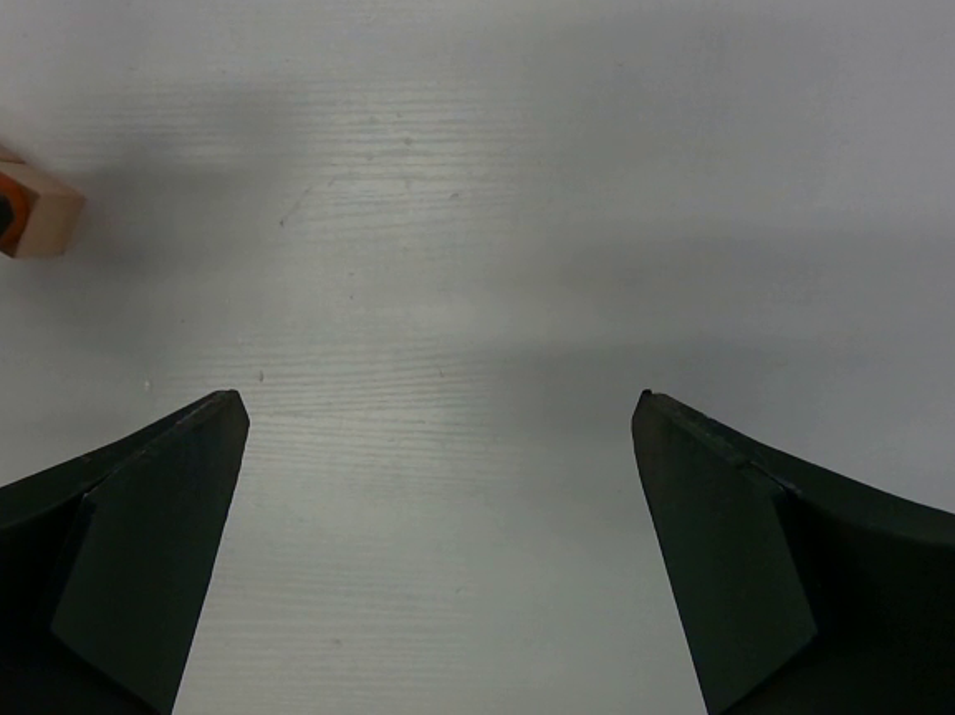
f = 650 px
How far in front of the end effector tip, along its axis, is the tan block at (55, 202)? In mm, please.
127 mm

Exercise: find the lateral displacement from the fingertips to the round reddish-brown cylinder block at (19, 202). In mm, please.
162 mm left

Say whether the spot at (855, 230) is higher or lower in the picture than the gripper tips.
higher

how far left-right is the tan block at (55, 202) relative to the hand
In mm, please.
158 mm left

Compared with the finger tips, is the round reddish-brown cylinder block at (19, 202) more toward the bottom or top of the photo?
top

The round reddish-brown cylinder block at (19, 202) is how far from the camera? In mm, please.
251 mm

